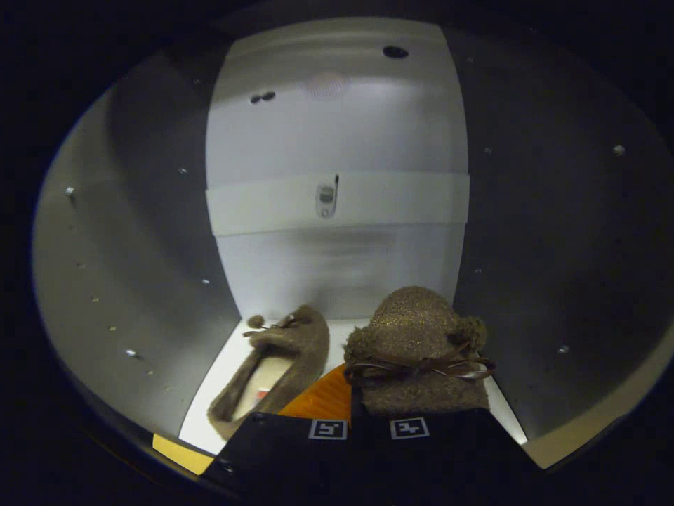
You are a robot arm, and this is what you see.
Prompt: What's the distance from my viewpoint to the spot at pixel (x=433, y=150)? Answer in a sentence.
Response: The spot at pixel (x=433, y=150) lies at roughly 0.227 m from the camera.

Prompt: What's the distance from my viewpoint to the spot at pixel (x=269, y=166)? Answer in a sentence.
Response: The spot at pixel (x=269, y=166) lies at roughly 0.249 m from the camera.

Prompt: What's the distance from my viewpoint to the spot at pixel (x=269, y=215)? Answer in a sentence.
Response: The spot at pixel (x=269, y=215) lies at roughly 0.272 m from the camera.

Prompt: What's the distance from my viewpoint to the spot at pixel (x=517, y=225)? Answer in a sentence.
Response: The spot at pixel (x=517, y=225) lies at roughly 0.158 m from the camera.

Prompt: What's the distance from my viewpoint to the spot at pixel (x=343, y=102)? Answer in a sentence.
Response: The spot at pixel (x=343, y=102) lies at roughly 0.214 m from the camera.

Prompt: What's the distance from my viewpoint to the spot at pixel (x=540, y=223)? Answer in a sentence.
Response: The spot at pixel (x=540, y=223) lies at roughly 0.125 m from the camera.

